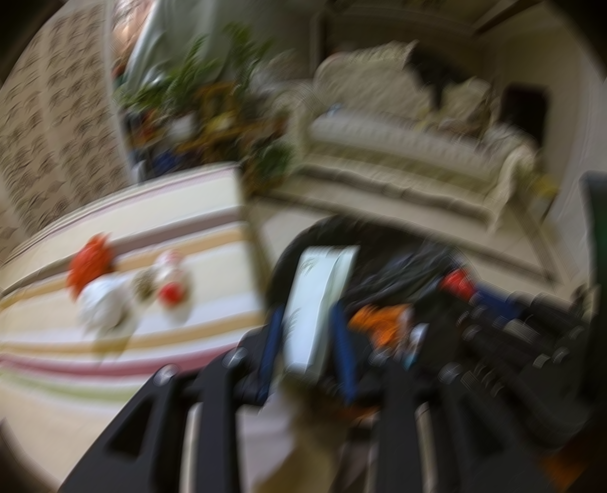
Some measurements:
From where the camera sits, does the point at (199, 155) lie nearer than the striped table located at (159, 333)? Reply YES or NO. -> NO
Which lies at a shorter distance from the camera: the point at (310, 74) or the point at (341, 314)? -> the point at (341, 314)
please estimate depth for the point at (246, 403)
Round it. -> The camera is 7 centimetres from the point at (246, 403).
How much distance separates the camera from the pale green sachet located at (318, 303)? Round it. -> Maybe 12 centimetres.
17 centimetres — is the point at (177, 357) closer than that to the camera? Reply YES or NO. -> YES
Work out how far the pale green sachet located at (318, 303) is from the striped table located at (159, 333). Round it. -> approx 12 centimetres
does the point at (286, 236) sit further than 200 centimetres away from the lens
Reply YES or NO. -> NO
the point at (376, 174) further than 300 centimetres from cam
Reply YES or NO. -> NO
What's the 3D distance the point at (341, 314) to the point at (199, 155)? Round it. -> My estimate is 152 centimetres.
